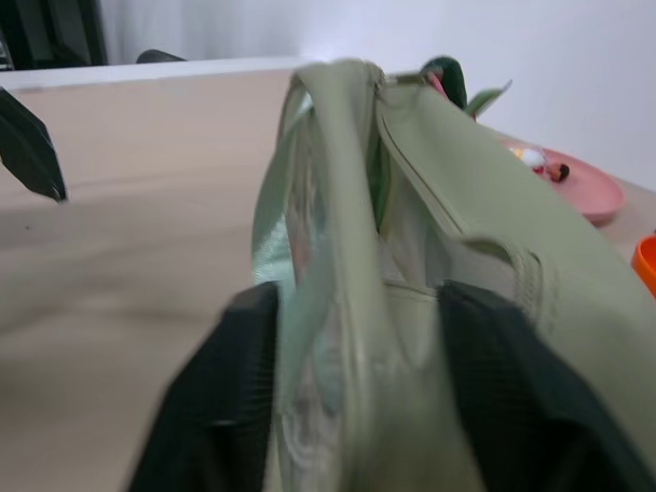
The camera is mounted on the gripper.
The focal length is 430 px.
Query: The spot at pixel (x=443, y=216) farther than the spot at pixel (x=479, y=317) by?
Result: 4.7 cm.
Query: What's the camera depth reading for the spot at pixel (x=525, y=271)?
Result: 10.1 cm.
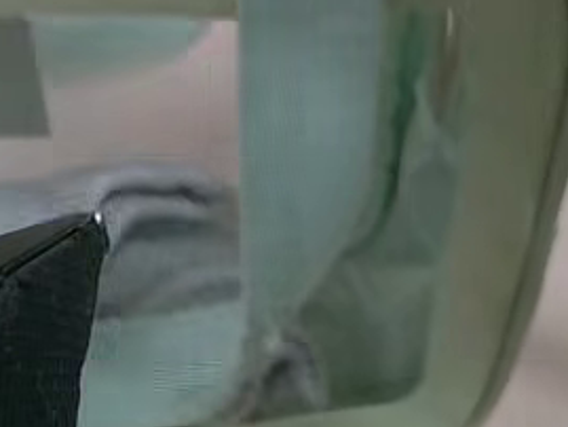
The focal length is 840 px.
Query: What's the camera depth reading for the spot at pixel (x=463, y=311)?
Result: 18.7 cm.
